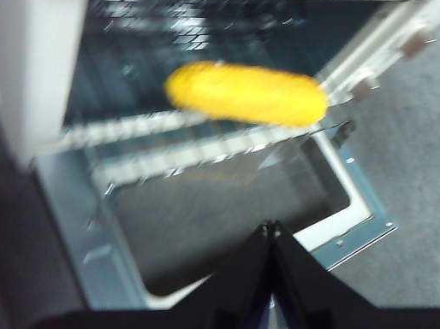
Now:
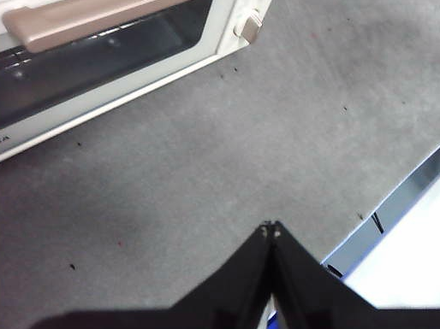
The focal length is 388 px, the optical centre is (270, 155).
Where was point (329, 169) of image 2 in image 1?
[404, 252]
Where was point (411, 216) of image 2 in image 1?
out of view
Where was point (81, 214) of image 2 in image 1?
[158, 239]
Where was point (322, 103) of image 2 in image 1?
[399, 179]
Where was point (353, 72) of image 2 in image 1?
[427, 155]
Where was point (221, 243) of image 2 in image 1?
hidden
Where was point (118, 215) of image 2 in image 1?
[195, 250]
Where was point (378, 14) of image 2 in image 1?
out of view
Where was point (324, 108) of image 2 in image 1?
[401, 185]
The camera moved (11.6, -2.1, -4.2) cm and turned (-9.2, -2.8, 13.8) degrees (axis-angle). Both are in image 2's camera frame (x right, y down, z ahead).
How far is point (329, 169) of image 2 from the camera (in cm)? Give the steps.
Match in image 1: (404, 252)
Lens distortion: small
Without the rotation = (404, 252) rotated by (9.2, 2.8, -13.8) degrees = (434, 153)
Shift in x = 434 - 329 = 105 px
Pixels from centre = 434 - 270 = 164 px
Depth = (focal length · move right - pixels from centre · move ahead) / shift = (388 · 11.6 - 164 · (-4.2)) / 105 = (4500.8 - (-688.8)) / 105 = 5189.6 / 105 = 49.4 cm
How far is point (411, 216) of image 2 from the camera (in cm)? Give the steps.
Match in image 1: out of view, so can't triangulate
Depth by eye ≈ 50.9 cm
